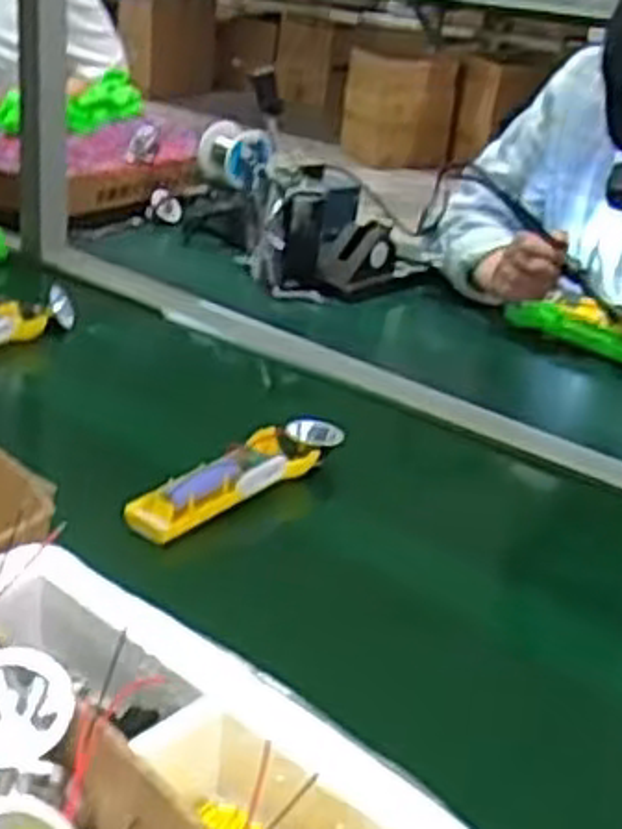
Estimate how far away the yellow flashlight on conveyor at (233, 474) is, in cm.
87.8
